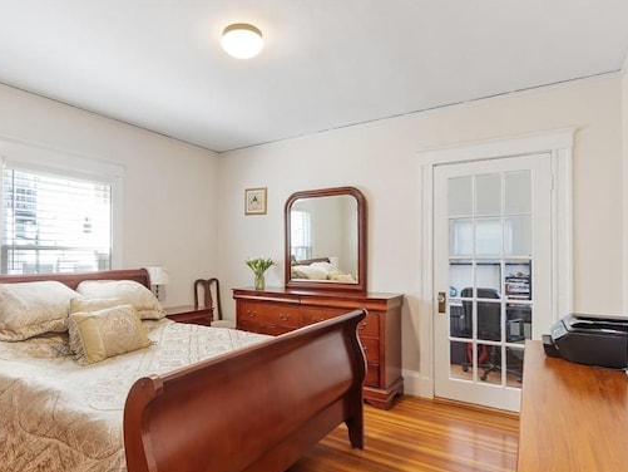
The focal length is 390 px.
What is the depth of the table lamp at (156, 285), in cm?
375.8
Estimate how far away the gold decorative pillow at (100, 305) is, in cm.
265.2
